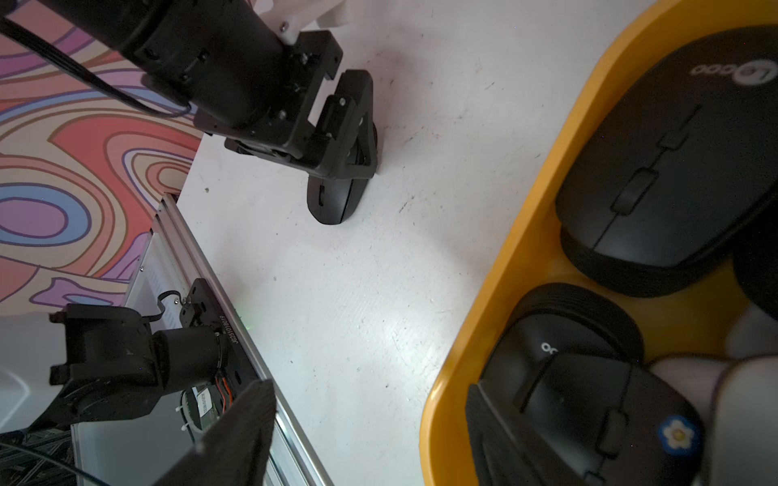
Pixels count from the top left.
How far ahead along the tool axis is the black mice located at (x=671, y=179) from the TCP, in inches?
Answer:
~1.5 inches
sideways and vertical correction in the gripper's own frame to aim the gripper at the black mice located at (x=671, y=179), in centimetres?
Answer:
Right by 10.7 centimetres, up by 6.2 centimetres
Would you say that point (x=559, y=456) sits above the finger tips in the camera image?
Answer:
No
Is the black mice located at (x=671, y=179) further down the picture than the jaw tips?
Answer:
No
